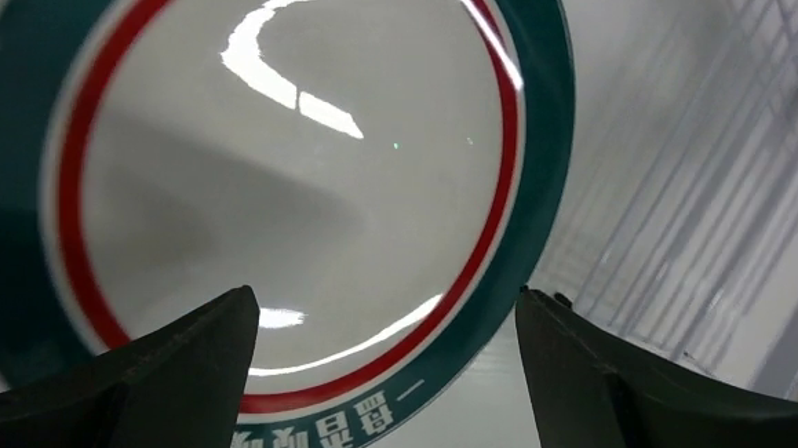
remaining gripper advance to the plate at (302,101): 0.052 meters.
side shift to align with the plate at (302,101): Left by 0.024 meters.
